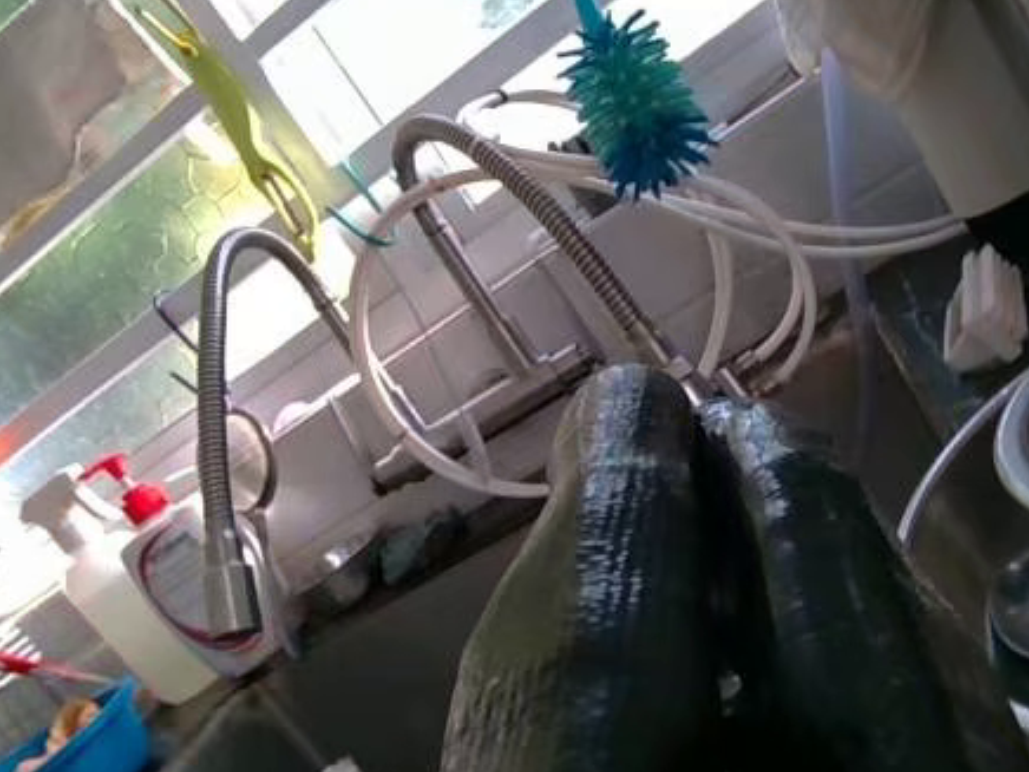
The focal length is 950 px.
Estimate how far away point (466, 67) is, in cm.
63.2
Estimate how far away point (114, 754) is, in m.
0.61
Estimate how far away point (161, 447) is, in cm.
71.2
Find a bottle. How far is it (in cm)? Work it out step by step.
Location: (102, 591)
Edge pixels: (50, 482), (180, 701)
Size in pixels = √((180 − 50)² + (701 − 482)²) = 255 px
Real size ≈ 19.8 cm
Depth = focal length × real size ÷ size in pixels = 950 × 19.8 ÷ 255 = 73.8 cm
